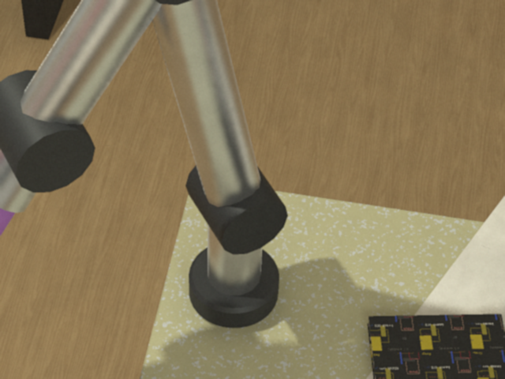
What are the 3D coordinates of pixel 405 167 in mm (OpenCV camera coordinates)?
(272, -39, 2566)

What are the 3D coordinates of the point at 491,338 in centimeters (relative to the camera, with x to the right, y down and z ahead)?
(25.3, 15.8, 152.7)

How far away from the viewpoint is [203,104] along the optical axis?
128.0 cm

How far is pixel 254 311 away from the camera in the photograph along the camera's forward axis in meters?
1.526

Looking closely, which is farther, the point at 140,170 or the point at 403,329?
the point at 140,170

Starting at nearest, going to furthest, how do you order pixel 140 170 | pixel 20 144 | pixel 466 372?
1. pixel 20 144
2. pixel 466 372
3. pixel 140 170

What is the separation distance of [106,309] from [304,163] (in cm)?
46.2

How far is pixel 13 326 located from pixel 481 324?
100.9cm

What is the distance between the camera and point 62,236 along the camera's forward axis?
2.445 m

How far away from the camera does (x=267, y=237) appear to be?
1453mm

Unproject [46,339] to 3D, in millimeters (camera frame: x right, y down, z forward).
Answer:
(-329, 241, 2308)

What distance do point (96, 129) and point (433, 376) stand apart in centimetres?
124.4

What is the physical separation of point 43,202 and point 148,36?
44.7 centimetres

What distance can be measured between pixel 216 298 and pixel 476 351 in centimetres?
28.0

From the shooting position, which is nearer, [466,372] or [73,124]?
[73,124]

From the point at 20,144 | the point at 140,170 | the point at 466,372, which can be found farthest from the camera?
the point at 140,170

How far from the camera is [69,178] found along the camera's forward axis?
4.190ft

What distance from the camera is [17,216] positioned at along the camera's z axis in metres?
2.470

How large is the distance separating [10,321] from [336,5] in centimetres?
94.7

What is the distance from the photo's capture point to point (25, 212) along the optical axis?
8.126ft

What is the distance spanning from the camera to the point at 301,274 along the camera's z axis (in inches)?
62.75

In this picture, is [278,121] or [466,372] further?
[278,121]

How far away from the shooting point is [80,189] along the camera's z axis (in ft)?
8.246
